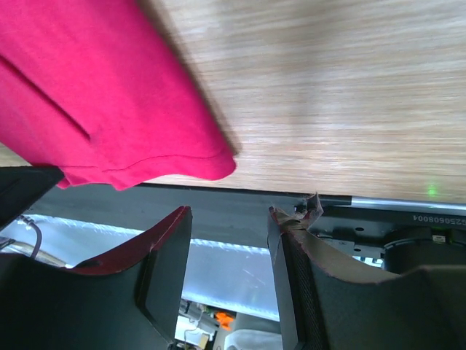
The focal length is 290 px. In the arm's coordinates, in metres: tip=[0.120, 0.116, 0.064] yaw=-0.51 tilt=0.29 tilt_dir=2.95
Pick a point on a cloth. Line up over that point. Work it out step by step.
Cloth: pixel (100, 103)
Where the gripper would land: (254, 133)
Offset right in the picture ≈ -0.101 m
Offset up in the picture ≈ 0.008 m
Picture right, in the arm's axes = (cos(yaw), sin(yaw)) = (cos(-0.51), sin(-0.51)) = (0.873, -0.488)
Picture up, in the arm's axes = (-sin(yaw), cos(yaw)) = (0.488, 0.873)
Move = offset right × picture right + offset up × picture up = -0.101 × (0.873, -0.488) + 0.008 × (0.488, 0.873) = (-0.084, 0.056) m
Goal = tip + move = (0.120, 0.116) + (-0.084, 0.056) = (0.036, 0.172) m
Distance to move = √((-0.084)² + 0.056²) = 0.101 m
Lined up already (within 0.02 m)? 0.101 ≥ 0.02, so no
